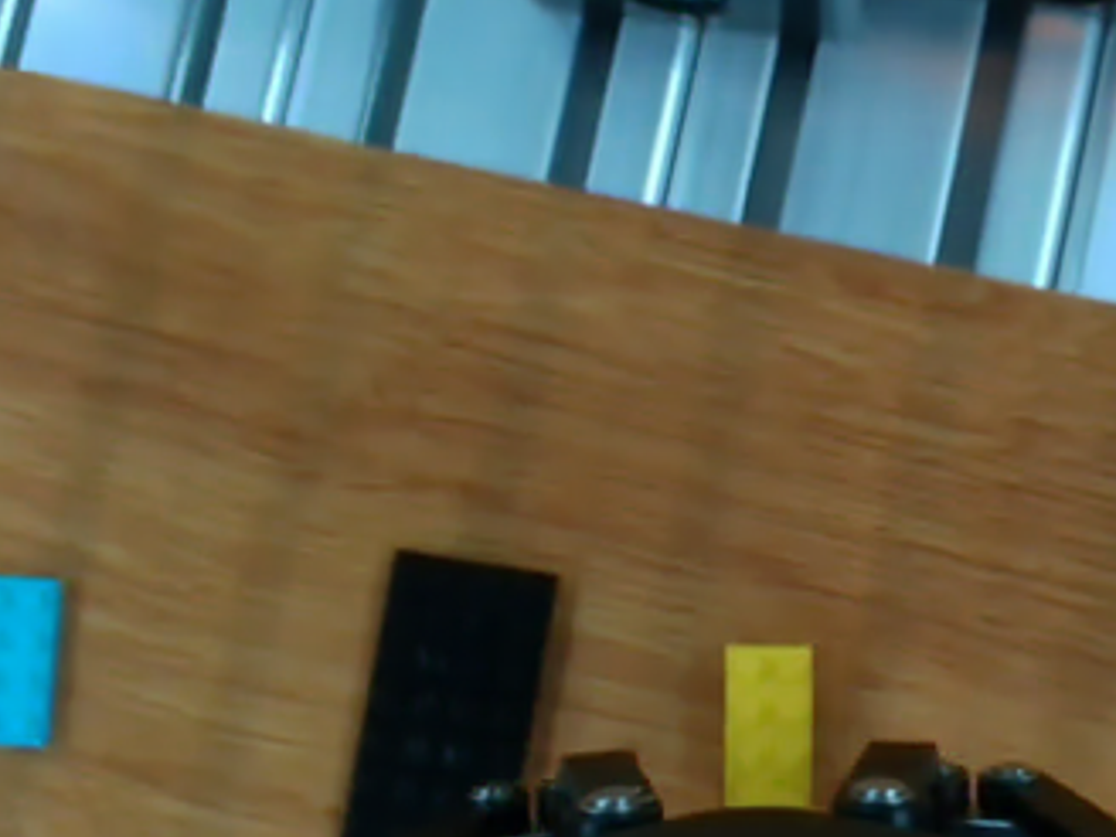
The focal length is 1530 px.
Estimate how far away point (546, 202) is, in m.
0.31
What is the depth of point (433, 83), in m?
0.31
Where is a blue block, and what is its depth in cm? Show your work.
Location: (15, 634)
Edges: (6, 747), (18, 581)
Apparent size = sqrt((18 - 6)^2 + (747 - 581)^2) = 166 px
Actual size: about 3.2 cm
Distance = focal length * actual size / apparent size = 1530 * 3.2 / 166 = 29.5 cm
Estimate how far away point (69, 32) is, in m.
0.32
